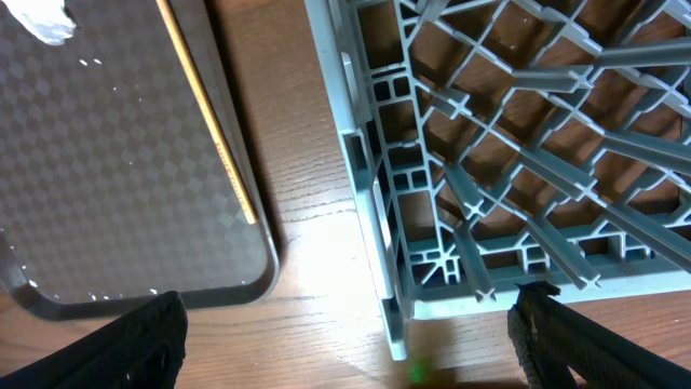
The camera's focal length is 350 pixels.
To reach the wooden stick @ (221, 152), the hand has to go left.
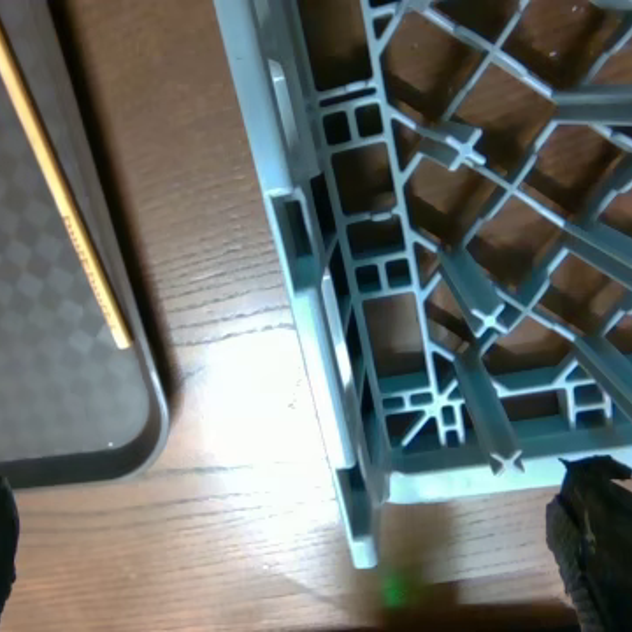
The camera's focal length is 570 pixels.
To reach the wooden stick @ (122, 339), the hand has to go left.
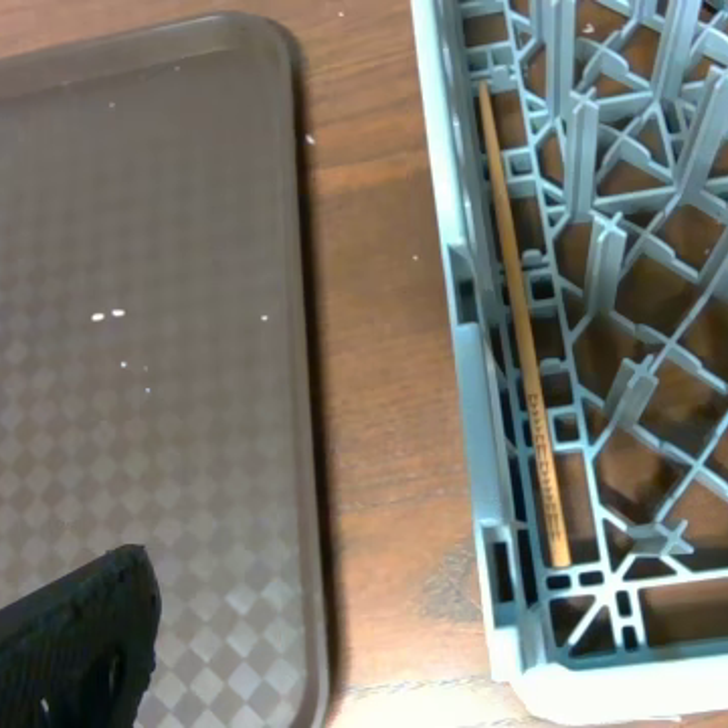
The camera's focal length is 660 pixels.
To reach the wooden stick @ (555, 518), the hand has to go right.
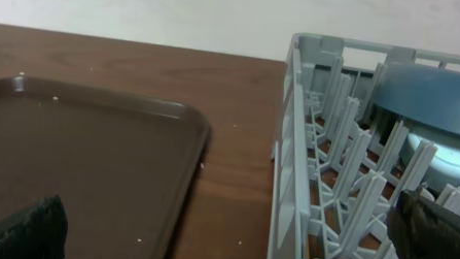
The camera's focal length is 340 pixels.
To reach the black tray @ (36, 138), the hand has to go left.
